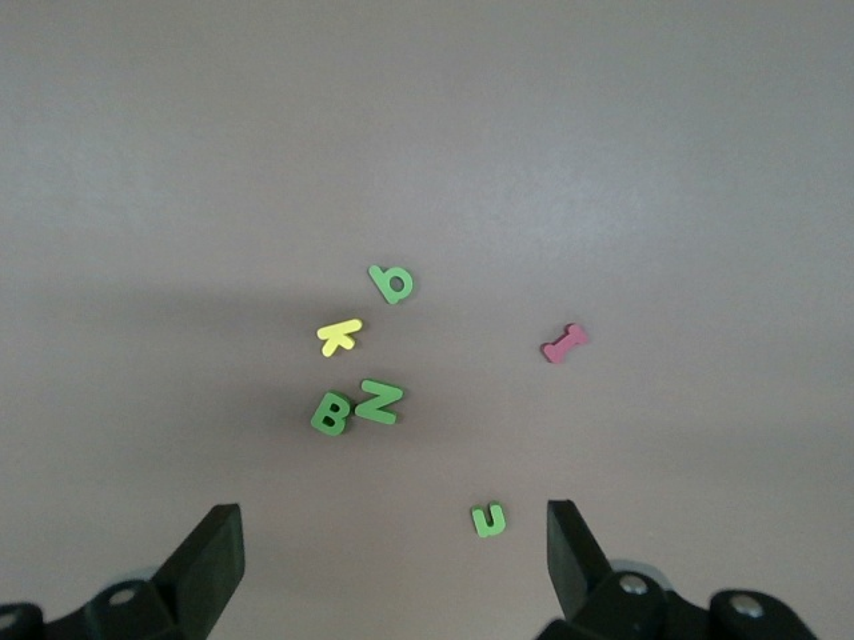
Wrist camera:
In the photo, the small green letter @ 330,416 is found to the left of the gripper.
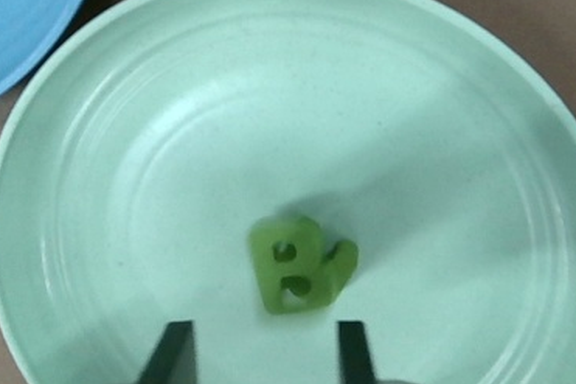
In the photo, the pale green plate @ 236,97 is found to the left of the gripper.
